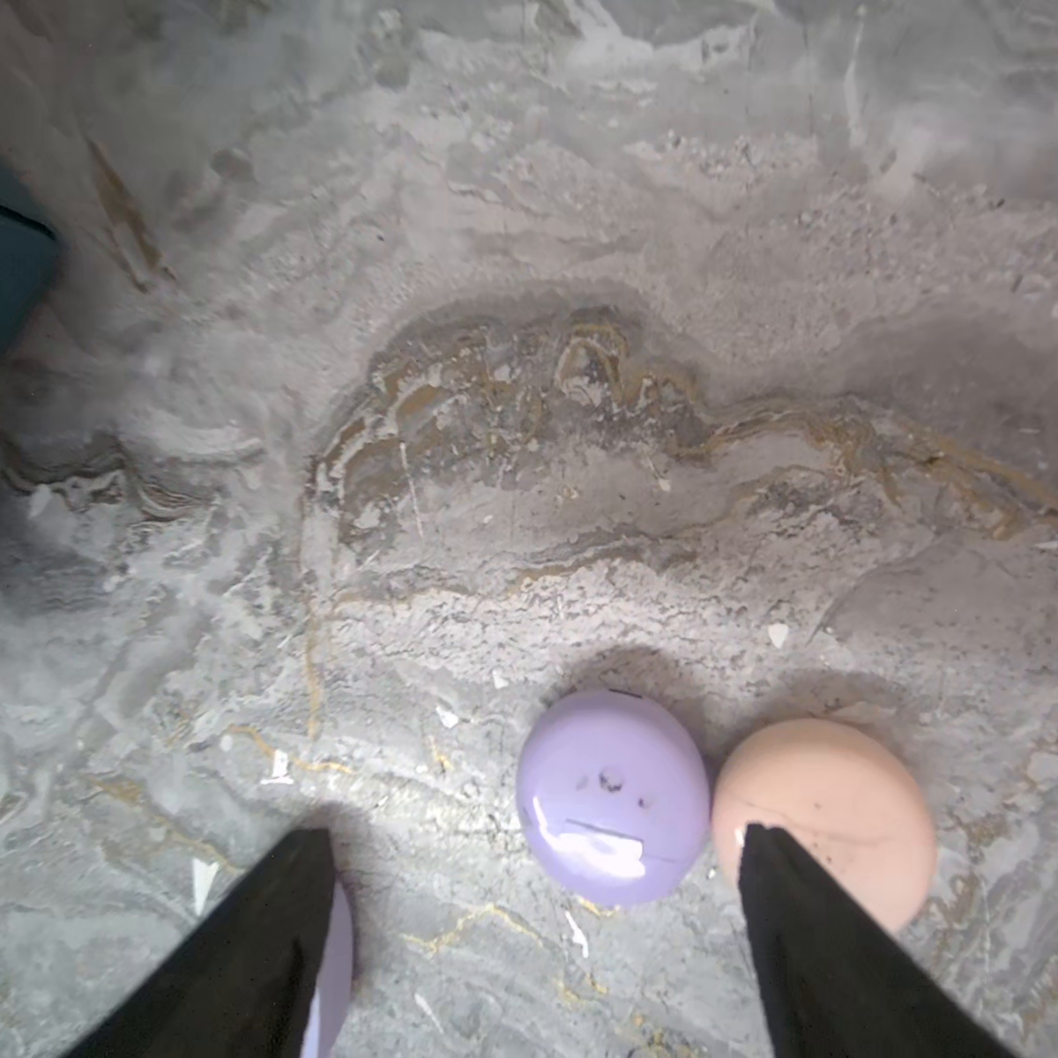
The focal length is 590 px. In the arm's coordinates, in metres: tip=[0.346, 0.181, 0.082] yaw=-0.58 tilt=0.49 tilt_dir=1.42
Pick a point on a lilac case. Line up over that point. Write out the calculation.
Lilac case: pixel (613, 796)
Where the gripper would land: (591, 736)
Error right in the picture ≈ 0.006 m
Error up in the picture ≈ -0.013 m
Picture right, in the arm's axes = (cos(yaw), sin(yaw)) = (cos(-0.58), sin(-0.58)) = (0.836, -0.548)
Picture up, in the arm's axes = (-sin(yaw), cos(yaw)) = (0.548, 0.836)
Move = error right × picture right + error up × picture up = 0.006 × (0.836, -0.548) + (-0.013) × (0.548, 0.836) = (-0.002, -0.014) m
Goal = tip + move = (0.346, 0.181) + (-0.002, -0.014) = (0.344, 0.167) m
Distance to move = √((-0.002)² + (-0.014)²) = 0.014 m
Already lined up (within 0.02 m)? 0.014 < 0.02, so yes
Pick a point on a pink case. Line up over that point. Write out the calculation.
Pink case: pixel (855, 805)
Where the gripper would land: (591, 736)
Error right in the picture ≈ 0.061 m
Error up in the picture ≈ -0.009 m
Picture right, in the arm's axes = (cos(yaw), sin(yaw)) = (cos(-0.58), sin(-0.58)) = (0.836, -0.548)
Picture up, in the arm's axes = (-sin(yaw), cos(yaw)) = (0.548, 0.836)
Move = error right × picture right + error up × picture up = 0.061 × (0.836, -0.548) + (-0.009) × (0.548, 0.836) = (0.046, -0.041) m
Goal = tip + move = (0.346, 0.181) + (0.046, -0.041) = (0.392, 0.140) m
Distance to move = √(0.046² + (-0.041)²) = 0.062 m
Already lined up (within 0.02 m)? 0.062 ≥ 0.02, so no
